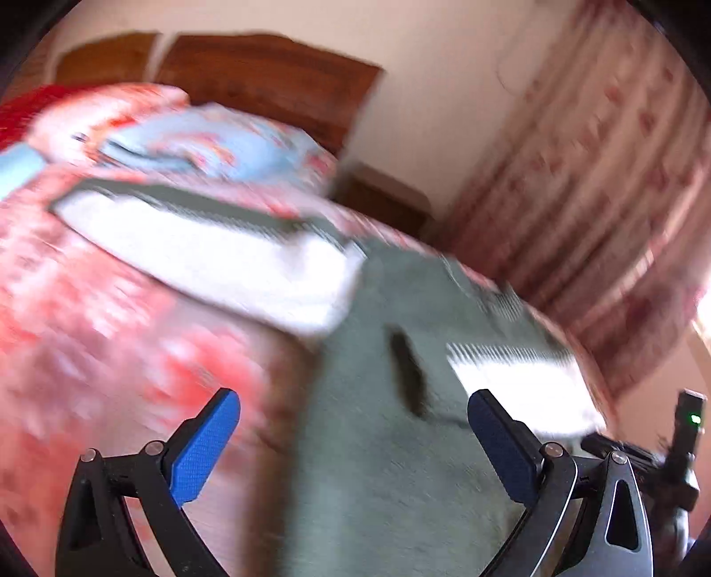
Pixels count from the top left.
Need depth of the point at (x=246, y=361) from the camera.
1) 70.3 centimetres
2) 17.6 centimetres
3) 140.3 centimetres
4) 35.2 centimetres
2) 17.6 centimetres
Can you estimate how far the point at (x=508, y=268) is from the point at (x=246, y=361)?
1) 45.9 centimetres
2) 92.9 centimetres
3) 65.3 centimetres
2) 92.9 centimetres
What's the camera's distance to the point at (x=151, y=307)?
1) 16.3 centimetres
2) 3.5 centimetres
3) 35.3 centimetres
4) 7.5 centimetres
1) 16.3 centimetres
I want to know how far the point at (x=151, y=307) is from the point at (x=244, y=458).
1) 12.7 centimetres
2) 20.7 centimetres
1) 12.7 centimetres
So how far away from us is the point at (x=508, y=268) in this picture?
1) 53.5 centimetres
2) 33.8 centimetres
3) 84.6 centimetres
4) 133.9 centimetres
3) 84.6 centimetres
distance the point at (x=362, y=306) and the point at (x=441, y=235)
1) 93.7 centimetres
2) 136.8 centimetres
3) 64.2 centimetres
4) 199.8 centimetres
2) 136.8 centimetres
